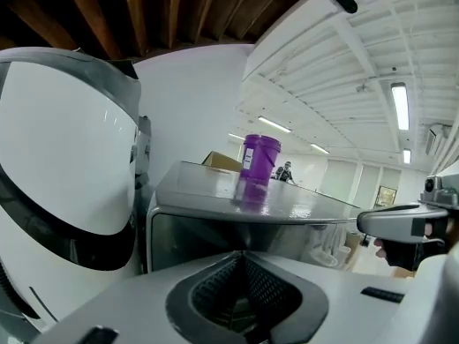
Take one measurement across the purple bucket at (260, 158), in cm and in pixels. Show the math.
Physical span ≈ 13.8 cm
Opposite edges: (243, 155), (275, 162)
Span in pixels = √((275 - 243)² + (162 - 155)²) = 33 px
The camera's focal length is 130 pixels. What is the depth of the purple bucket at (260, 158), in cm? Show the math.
Depth = focal length · physical span / span in pixels = 130 · 13.8 / 33 = 54.4 cm
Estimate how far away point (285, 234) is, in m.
0.120
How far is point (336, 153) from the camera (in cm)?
490.8
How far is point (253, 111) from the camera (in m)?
3.842
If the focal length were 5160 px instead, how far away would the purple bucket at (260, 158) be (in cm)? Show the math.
Depth = focal length · physical span / span in pixels = 5160 · 13.8 / 33 = 2157.8 cm
